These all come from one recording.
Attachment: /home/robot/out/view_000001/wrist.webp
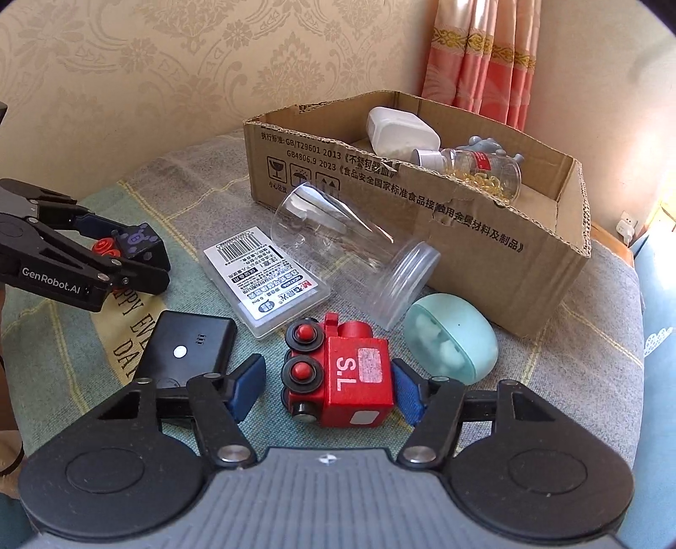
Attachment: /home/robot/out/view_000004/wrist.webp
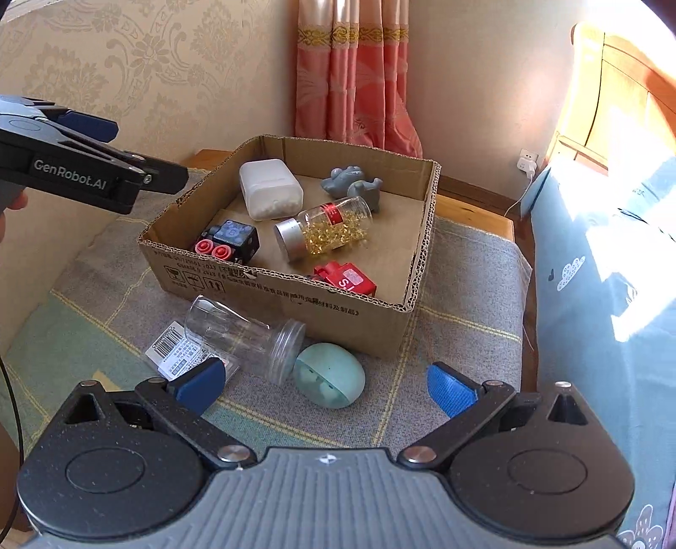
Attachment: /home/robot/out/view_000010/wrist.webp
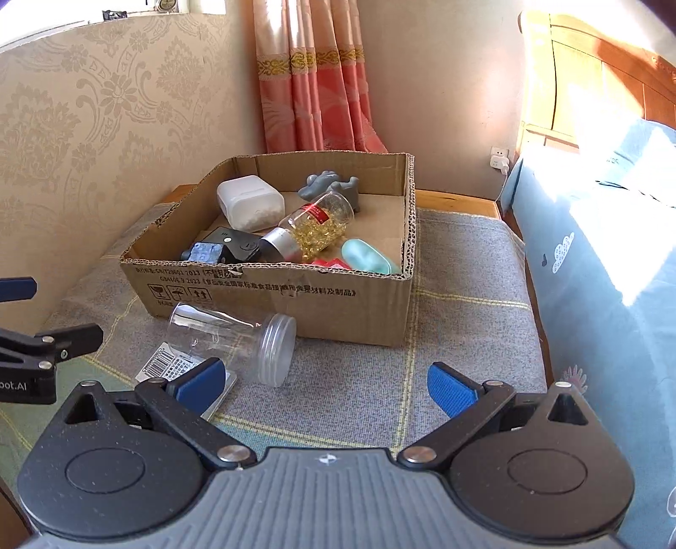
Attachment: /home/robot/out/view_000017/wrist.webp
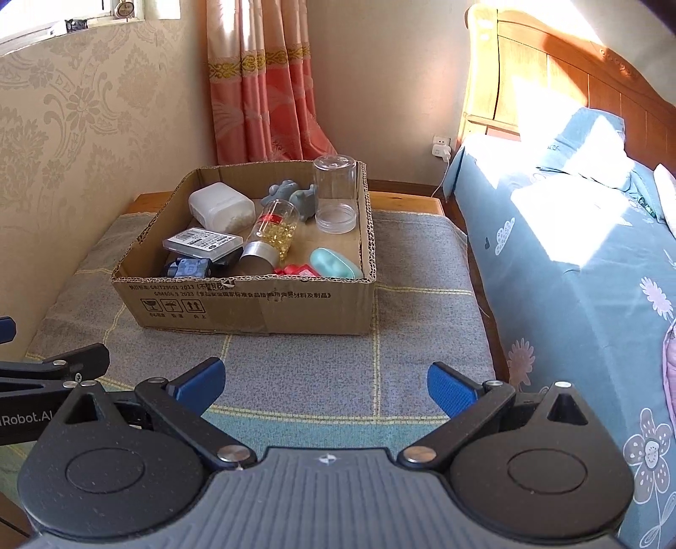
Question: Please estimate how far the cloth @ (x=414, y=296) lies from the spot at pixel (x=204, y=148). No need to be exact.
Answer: About 777 millimetres

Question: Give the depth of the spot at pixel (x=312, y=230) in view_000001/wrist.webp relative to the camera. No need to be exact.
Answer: About 175 millimetres

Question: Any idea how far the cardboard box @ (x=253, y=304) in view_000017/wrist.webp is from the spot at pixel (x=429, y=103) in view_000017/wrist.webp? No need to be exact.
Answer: About 1367 millimetres

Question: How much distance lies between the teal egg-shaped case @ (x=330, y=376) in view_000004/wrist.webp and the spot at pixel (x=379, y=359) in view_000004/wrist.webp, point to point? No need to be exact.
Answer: About 55 millimetres

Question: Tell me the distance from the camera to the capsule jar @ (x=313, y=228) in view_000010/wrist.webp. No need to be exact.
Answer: About 284 millimetres

